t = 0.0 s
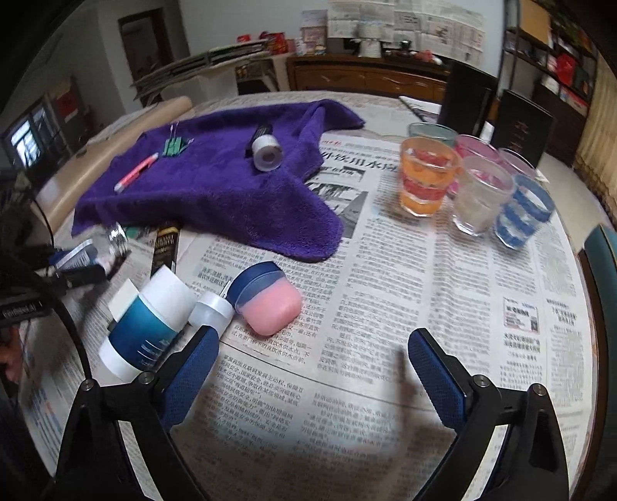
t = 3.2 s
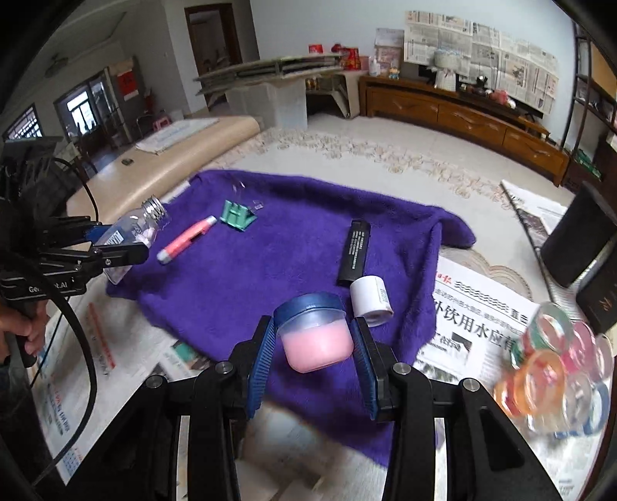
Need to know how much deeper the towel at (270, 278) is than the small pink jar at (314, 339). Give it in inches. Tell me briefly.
Around 4.5 inches, I think.

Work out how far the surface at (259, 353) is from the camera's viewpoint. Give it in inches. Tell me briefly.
Around 3.3 inches.

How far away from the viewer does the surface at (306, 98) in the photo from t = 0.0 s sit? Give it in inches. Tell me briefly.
15.7 inches.

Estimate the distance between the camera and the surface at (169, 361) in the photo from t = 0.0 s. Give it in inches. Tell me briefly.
3.0 inches.

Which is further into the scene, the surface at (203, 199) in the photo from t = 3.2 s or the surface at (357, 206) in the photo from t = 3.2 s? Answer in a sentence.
The farther one is the surface at (203, 199) in the photo from t = 3.2 s.

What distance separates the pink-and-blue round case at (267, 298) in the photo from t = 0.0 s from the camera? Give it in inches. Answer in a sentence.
That's 4.9 inches.

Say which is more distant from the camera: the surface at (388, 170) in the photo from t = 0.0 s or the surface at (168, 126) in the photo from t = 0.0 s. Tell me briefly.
the surface at (168, 126) in the photo from t = 0.0 s

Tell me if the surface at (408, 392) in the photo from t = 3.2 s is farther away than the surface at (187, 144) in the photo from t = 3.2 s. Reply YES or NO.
NO

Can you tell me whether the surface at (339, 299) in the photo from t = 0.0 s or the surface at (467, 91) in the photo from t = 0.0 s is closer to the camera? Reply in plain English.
Closer: the surface at (339, 299) in the photo from t = 0.0 s

